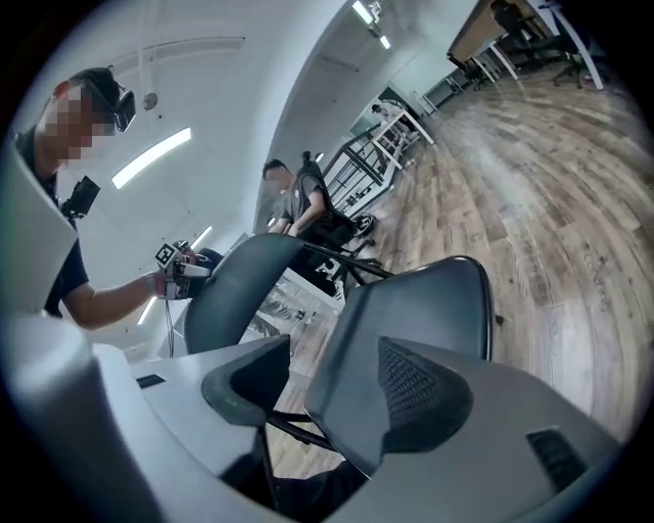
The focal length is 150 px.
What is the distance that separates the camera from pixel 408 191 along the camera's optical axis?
63.38 inches

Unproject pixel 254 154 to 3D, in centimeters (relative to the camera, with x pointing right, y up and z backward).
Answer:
(-160.3, 229.0, -270.6)

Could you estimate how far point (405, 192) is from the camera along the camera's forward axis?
165.8 cm

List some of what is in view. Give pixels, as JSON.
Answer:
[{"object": "seat", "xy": [419, 305]}]

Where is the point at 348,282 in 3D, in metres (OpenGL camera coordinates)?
(0.169, -0.184, -1.383)

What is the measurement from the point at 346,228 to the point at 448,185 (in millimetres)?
941

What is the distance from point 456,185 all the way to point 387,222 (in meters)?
0.76

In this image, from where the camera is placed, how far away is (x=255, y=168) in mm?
2987

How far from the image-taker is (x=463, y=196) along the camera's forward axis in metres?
0.81

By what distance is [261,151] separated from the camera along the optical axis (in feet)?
8.52

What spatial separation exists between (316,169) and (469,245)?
1.18 m

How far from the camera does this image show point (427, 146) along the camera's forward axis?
2000 millimetres

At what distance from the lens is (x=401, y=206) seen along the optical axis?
1.52 meters

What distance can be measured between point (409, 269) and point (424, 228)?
14.17 inches

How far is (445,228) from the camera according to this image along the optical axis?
829mm

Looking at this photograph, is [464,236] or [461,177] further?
[461,177]
